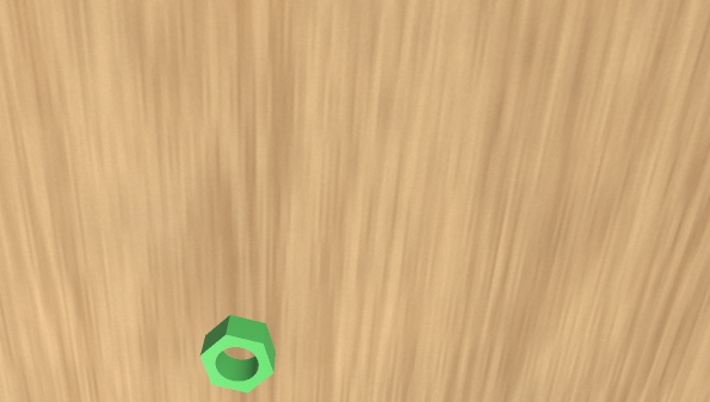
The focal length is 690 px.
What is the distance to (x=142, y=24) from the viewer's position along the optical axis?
0.548 feet

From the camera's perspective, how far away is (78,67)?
17.1 centimetres

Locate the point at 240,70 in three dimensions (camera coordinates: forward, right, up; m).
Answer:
(0.173, -0.029, 0.033)

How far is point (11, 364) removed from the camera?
21.0 cm

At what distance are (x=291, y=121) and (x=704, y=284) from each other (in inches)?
5.08

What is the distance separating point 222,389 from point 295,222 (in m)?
0.065

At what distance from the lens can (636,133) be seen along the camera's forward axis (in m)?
0.184

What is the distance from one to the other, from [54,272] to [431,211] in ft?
0.361

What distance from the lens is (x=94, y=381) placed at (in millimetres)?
214

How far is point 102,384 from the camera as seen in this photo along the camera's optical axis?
21.5cm

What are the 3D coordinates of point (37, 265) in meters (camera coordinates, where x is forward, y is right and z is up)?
(0.195, -0.092, -0.019)

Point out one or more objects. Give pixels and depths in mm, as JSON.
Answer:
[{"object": "nut", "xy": [234, 368], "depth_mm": 208}]

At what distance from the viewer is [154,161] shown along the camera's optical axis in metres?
0.183

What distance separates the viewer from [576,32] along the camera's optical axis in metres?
0.172
